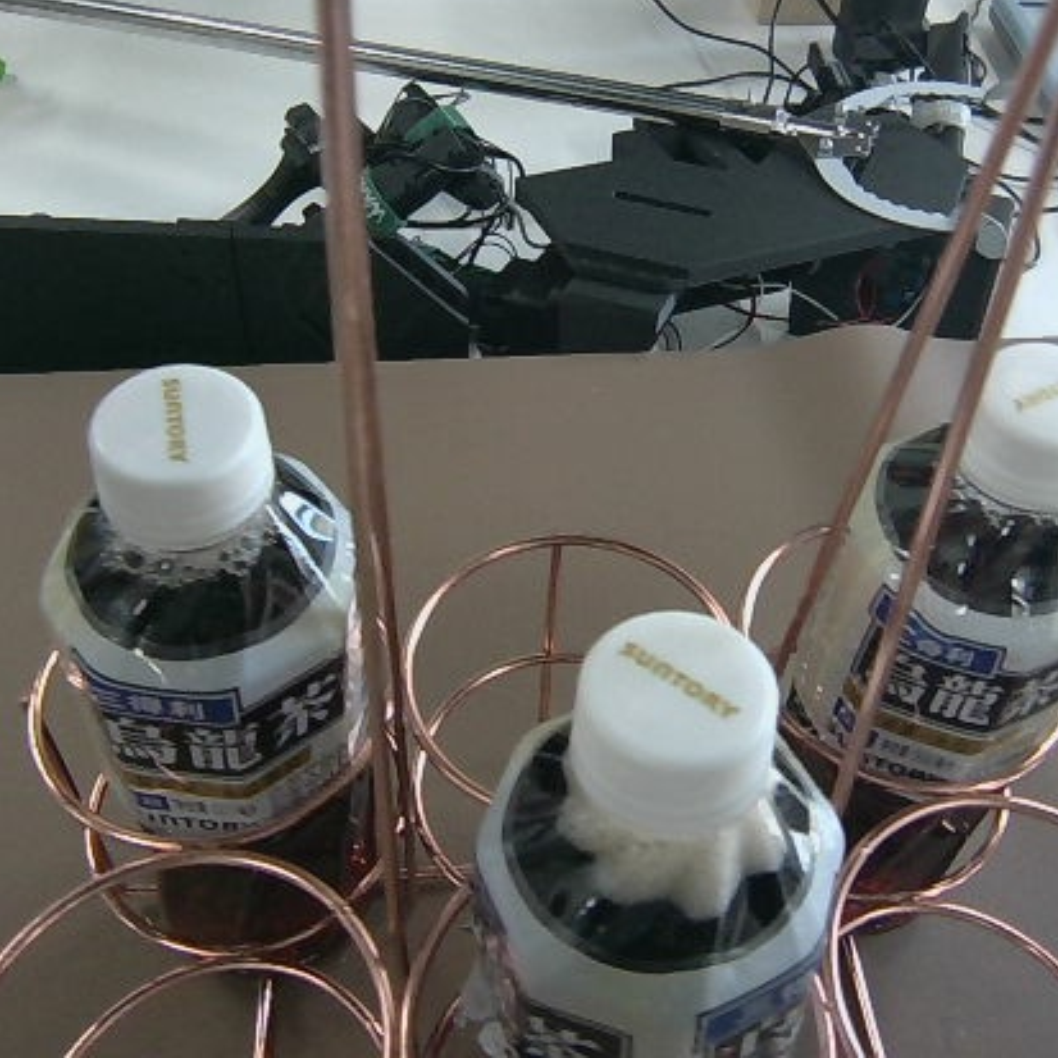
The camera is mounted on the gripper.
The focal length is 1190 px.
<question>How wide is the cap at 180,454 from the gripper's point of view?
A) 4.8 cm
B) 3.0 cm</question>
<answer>B)</answer>
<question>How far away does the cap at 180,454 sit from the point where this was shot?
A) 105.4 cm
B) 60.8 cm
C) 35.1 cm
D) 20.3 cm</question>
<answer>D)</answer>
